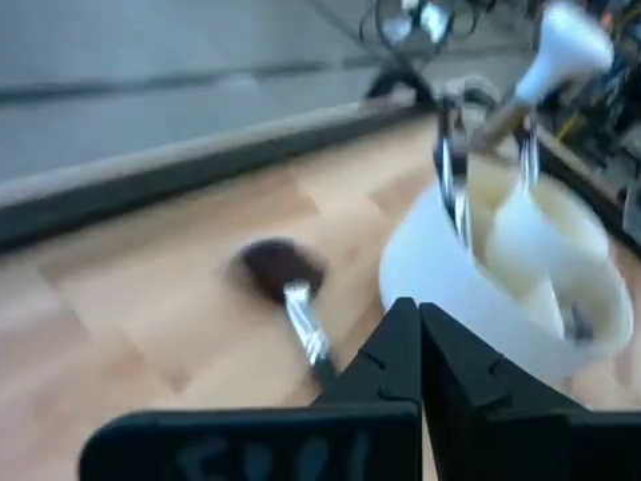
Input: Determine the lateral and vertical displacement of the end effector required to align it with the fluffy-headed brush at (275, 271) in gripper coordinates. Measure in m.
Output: 0.076 to the left, 0.051 down
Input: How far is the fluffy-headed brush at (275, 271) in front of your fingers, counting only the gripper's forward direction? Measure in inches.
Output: 5.8
